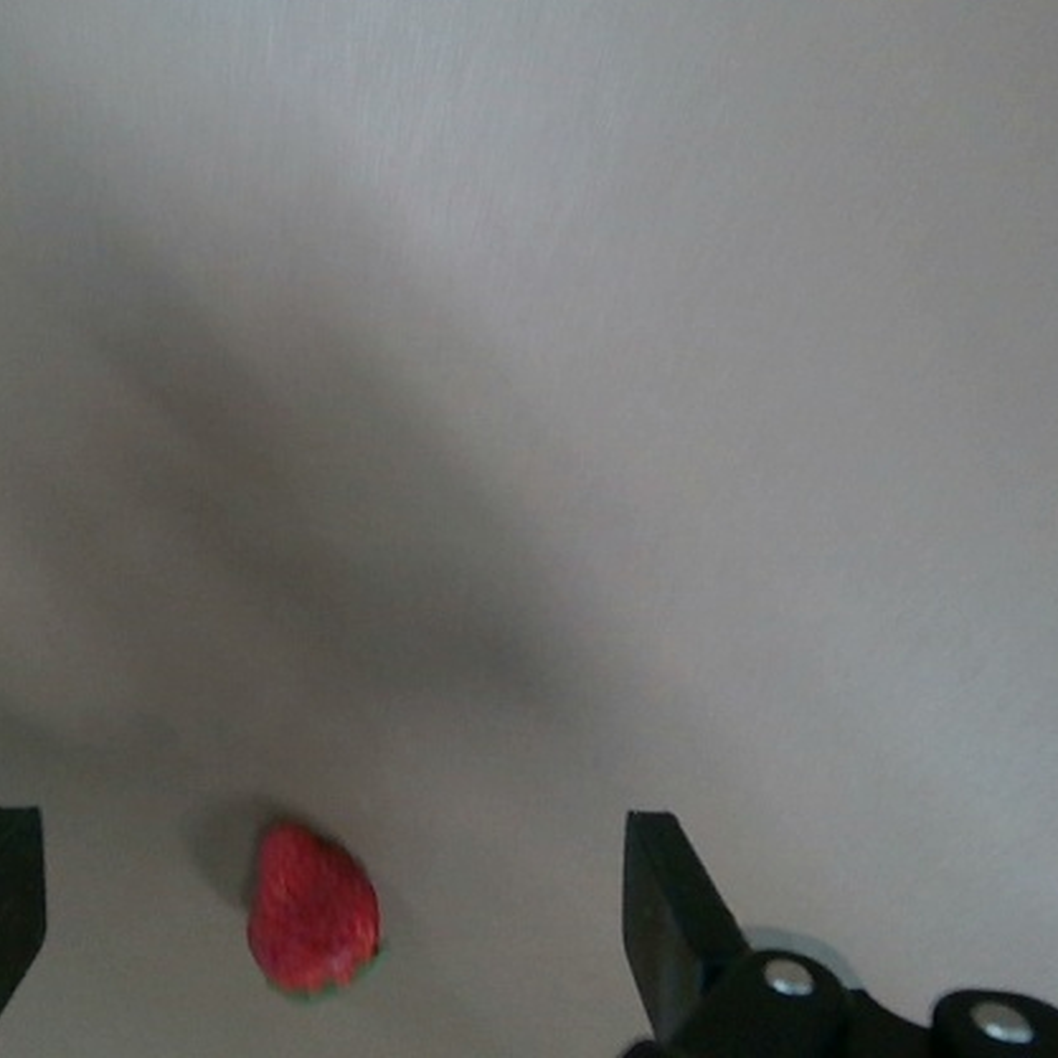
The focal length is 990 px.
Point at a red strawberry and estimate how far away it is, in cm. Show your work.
Location: (315, 912)
Edges: (314, 835), (314, 993)
Size in the image = 993 − 835 = 158 px
Physical size ≈ 3.5 cm
Distance = focal length × physical size / size in the image = 990 × 3.5 / 158 = 21.9 cm
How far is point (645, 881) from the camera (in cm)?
13.4
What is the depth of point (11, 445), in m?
0.208
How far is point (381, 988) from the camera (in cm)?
25.3
